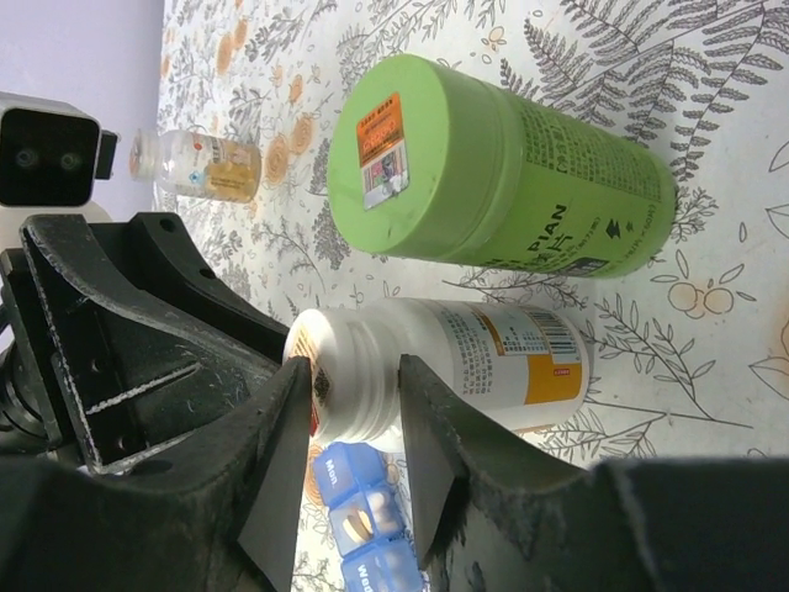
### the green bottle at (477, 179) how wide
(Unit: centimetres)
About 4.4 centimetres

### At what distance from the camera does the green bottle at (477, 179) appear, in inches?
About 4.8 inches

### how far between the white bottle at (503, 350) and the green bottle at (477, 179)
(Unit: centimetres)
About 7.2 centimetres

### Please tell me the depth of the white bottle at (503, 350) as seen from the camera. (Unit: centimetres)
About 17.5 centimetres

